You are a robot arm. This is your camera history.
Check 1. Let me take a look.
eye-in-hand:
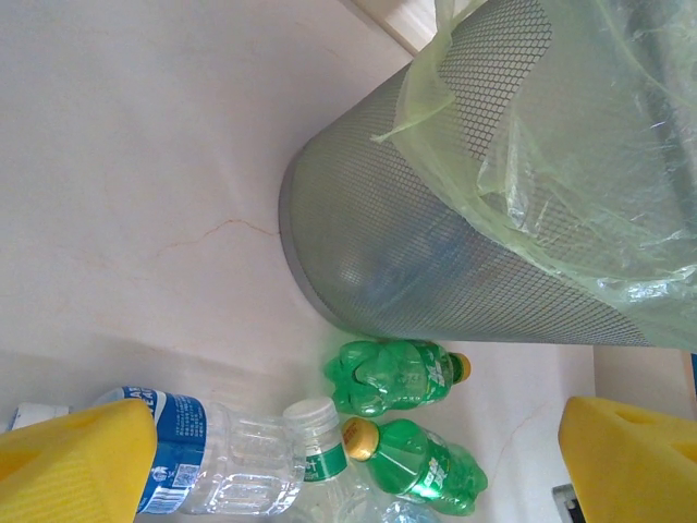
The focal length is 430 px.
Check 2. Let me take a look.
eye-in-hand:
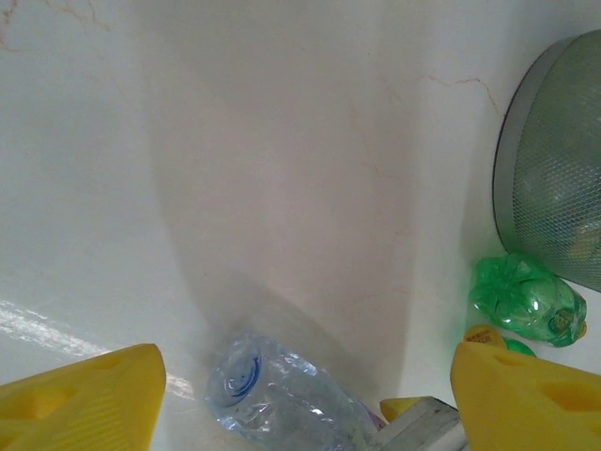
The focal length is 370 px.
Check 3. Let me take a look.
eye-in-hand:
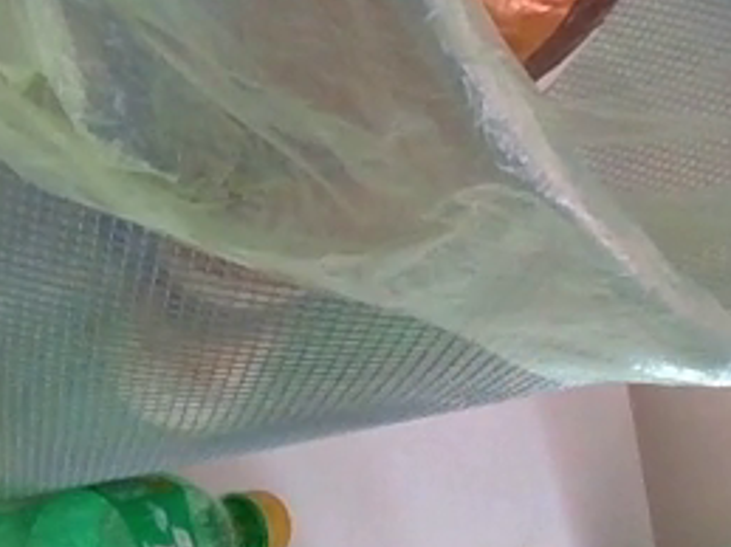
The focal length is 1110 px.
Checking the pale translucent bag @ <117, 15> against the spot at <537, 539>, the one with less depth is the pale translucent bag @ <117, 15>.
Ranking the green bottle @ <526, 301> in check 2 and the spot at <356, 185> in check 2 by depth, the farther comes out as the green bottle @ <526, 301> in check 2.
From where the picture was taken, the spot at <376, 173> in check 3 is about 163 millimetres away.
